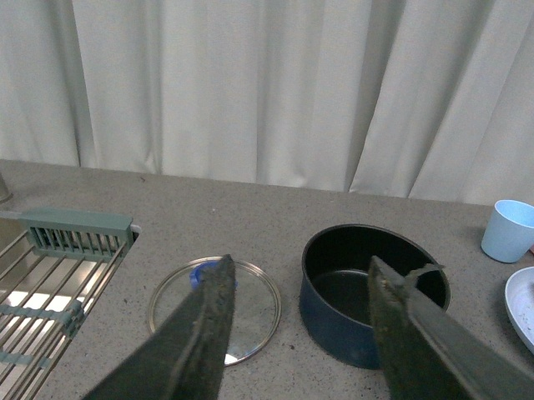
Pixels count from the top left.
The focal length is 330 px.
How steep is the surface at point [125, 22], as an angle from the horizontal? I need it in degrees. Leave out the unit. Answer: 90
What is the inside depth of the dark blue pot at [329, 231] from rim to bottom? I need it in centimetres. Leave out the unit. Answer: 8.1
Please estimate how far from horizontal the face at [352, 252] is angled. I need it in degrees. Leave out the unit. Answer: 89
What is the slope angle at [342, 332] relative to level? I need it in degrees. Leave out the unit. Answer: 83
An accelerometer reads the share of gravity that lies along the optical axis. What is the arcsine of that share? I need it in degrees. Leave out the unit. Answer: 32
